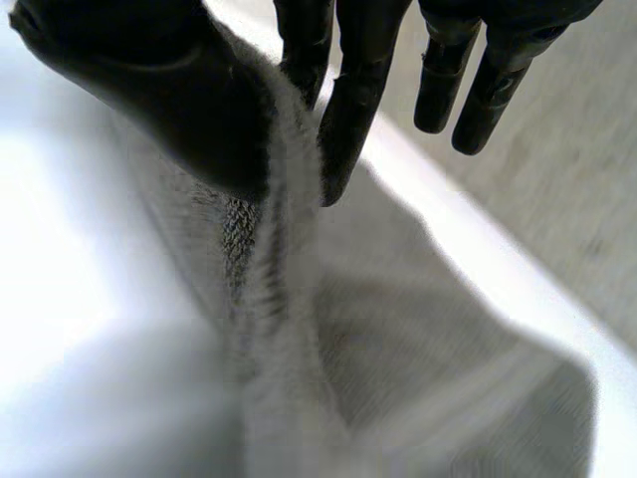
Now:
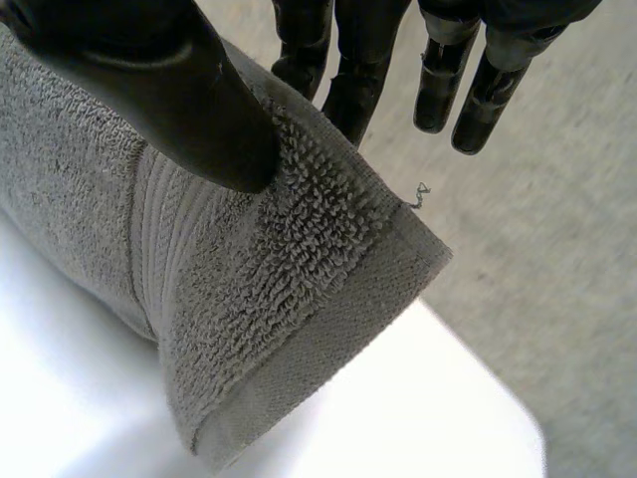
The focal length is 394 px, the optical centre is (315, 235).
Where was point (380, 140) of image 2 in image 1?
[588, 173]
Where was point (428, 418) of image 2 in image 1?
out of view
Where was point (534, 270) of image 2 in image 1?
out of view
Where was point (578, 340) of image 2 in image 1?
out of view
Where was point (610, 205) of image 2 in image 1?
out of view
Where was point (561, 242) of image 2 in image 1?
out of view
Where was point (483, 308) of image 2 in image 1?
out of view
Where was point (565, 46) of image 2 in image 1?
out of view
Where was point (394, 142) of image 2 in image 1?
[610, 176]
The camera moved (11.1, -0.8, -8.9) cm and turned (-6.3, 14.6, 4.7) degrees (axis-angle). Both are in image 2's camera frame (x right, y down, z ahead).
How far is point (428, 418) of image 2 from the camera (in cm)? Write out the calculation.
In image 1: out of view, so can't triangulate
Depth ≈ 48.3 cm
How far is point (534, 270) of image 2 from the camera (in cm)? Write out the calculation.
In image 1: out of view, so can't triangulate
Depth ≈ 61.8 cm
